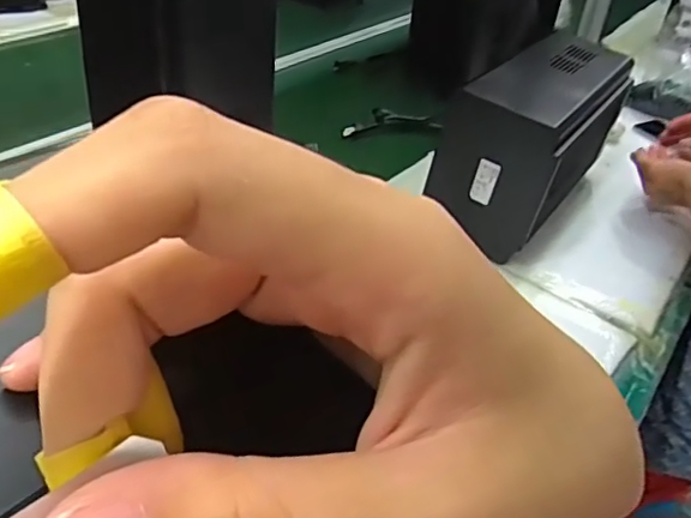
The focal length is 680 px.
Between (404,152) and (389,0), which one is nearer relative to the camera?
(404,152)

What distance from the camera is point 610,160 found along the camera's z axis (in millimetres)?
1124

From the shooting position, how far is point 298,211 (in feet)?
0.293

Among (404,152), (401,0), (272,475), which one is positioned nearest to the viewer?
(272,475)

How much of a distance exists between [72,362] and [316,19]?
1.659m

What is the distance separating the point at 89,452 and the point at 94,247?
3.6 centimetres

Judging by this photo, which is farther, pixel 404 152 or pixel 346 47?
pixel 346 47

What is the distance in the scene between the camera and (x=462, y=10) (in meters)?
1.119

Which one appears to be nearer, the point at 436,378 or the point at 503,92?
the point at 436,378

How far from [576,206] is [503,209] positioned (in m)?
0.248

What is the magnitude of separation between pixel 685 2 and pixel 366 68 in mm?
668

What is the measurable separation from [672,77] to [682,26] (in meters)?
0.142

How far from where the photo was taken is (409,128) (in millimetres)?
1132

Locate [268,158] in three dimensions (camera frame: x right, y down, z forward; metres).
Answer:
(-0.010, -0.013, 0.088)

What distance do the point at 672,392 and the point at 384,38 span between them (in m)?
0.851

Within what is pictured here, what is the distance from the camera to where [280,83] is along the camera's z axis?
140.1 cm

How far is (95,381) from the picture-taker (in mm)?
99

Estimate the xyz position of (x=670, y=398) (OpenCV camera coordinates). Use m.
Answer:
(0.428, 0.184, 0.897)

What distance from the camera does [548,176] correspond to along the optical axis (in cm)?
76.7

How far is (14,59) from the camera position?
120.5cm

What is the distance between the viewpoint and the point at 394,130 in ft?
3.752

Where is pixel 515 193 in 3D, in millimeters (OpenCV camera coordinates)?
(198, -76, 793)

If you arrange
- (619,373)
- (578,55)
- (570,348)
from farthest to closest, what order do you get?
(578,55)
(619,373)
(570,348)
